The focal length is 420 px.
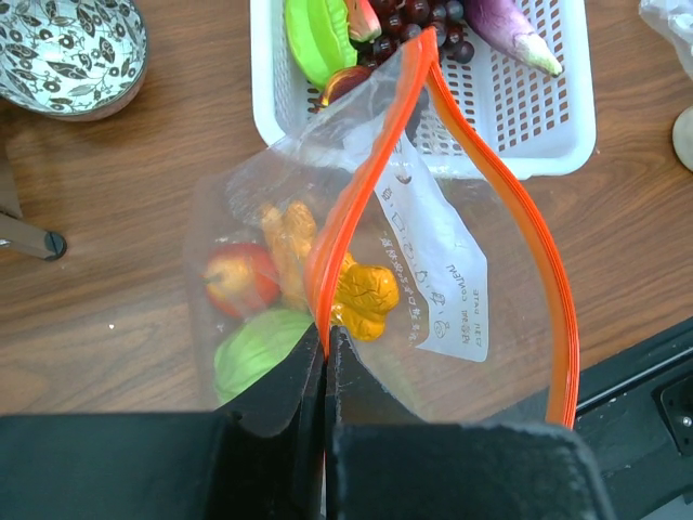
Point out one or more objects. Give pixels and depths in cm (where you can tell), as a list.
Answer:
- zip-top bag (250, 207)
- zipper (551, 272): 17.0 cm
- counter (131, 272): 34.6 cm
- patterned bowl (65, 55): 34.5 cm
- white basket (541, 152)

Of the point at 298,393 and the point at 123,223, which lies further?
the point at 123,223

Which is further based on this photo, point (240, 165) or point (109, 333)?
point (240, 165)

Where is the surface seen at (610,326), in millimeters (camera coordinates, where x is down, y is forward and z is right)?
(65, 435, 267)

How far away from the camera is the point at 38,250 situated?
310mm

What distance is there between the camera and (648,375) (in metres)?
0.436

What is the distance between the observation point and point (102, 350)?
1.097 feet

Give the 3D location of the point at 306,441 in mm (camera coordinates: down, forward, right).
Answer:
(28, 66, -7)

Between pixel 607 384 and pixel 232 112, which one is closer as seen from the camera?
pixel 232 112

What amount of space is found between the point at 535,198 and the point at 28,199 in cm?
46.1

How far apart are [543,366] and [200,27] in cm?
45.7

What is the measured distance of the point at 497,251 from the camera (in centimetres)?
42.2

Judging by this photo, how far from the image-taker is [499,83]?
1.344 feet

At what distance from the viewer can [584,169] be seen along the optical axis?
453 millimetres

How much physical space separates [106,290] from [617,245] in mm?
499

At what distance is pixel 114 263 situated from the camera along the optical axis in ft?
1.129

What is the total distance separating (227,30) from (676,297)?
539 mm

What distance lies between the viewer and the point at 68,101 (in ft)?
1.114
